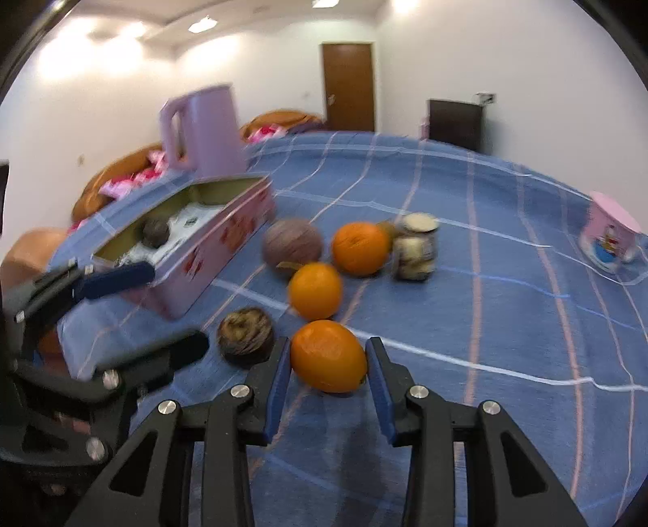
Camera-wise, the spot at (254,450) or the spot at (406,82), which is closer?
The nearer to the camera, of the spot at (254,450) and the spot at (406,82), is the spot at (254,450).
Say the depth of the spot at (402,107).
The camera is separated from the spot at (402,107) by 2593 millimeters.
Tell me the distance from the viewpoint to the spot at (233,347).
The range from the camera to the spot at (233,347) is 132 millimeters.
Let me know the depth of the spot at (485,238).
Looking through the camera, the spot at (485,238) is about 233 millimeters away.
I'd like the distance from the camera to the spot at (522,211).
In this image, the depth of the spot at (522,211) is roughly 287 millimeters.
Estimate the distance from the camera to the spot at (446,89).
The depth of the spot at (446,89) is 1503 millimeters.
